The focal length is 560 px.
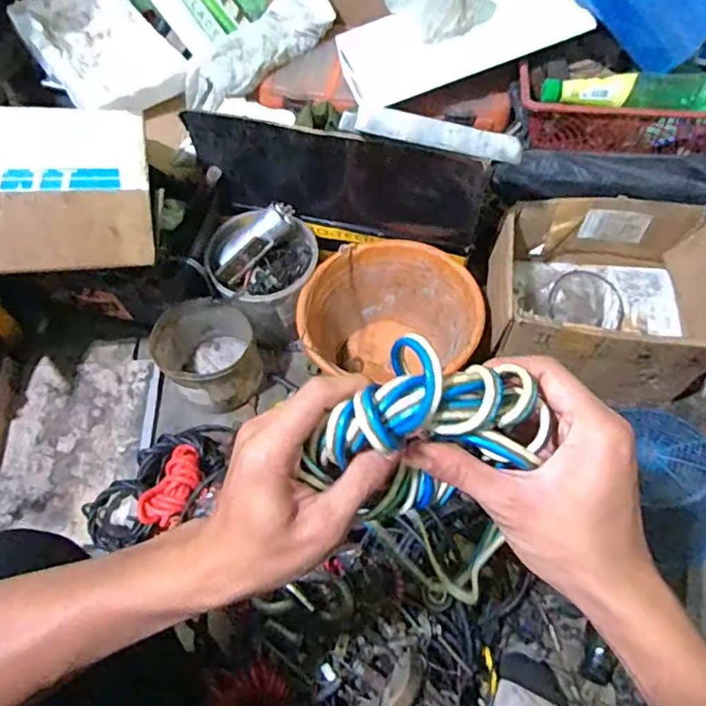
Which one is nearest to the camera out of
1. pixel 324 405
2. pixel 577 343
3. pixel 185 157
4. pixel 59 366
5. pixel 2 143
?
pixel 324 405

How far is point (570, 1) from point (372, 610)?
839mm

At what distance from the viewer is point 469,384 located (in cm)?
27.3

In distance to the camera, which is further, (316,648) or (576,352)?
(576,352)

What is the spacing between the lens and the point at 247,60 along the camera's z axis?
0.819 metres

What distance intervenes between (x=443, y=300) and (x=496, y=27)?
0.396 meters

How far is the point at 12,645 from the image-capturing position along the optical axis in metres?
0.280

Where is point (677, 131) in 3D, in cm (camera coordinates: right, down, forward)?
(44.4, -30.6, 77.2)

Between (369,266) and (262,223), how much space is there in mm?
178

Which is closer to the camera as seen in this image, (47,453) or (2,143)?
(2,143)

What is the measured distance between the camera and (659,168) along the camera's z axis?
798 millimetres

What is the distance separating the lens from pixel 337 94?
0.843 metres

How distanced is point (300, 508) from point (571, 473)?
5.29 inches

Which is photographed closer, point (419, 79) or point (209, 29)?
point (419, 79)

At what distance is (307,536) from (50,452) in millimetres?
752

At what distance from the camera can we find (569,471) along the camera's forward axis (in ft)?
0.930

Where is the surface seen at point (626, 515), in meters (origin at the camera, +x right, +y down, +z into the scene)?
(0.130, 0.076, 0.280)

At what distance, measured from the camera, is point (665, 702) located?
0.895 feet

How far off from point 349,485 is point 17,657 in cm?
18.8

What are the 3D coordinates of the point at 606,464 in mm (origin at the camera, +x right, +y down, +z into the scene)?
(121, 53, 279)

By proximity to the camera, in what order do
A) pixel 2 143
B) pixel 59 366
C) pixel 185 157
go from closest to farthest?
pixel 2 143
pixel 185 157
pixel 59 366

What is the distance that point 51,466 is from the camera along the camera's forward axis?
86.4cm

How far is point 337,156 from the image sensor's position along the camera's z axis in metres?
0.837
